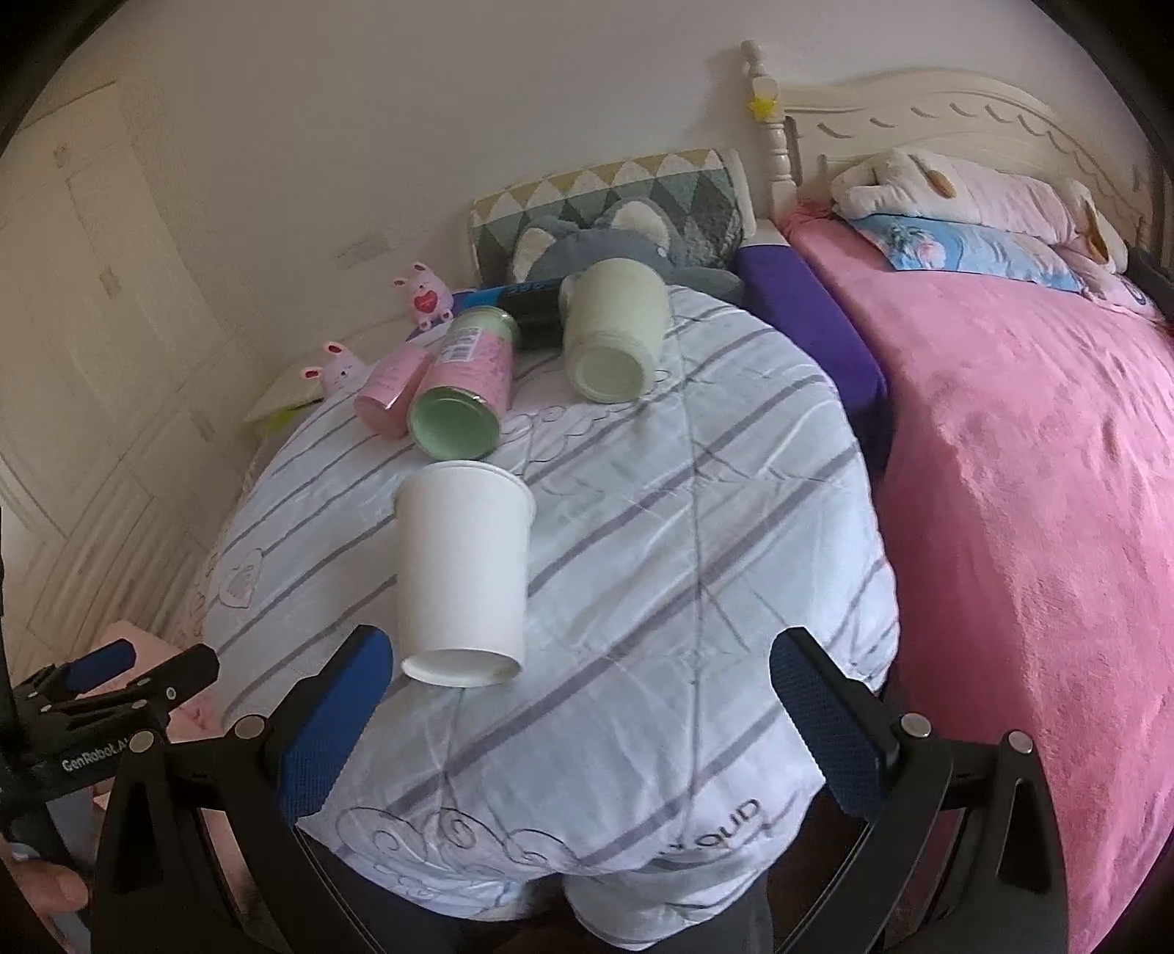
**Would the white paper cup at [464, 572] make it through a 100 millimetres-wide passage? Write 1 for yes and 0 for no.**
1

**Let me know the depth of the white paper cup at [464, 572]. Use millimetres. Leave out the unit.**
178

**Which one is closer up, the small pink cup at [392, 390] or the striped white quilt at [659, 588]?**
striped white quilt

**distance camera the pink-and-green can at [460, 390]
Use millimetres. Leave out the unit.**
282

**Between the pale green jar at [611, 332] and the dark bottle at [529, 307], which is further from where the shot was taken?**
dark bottle

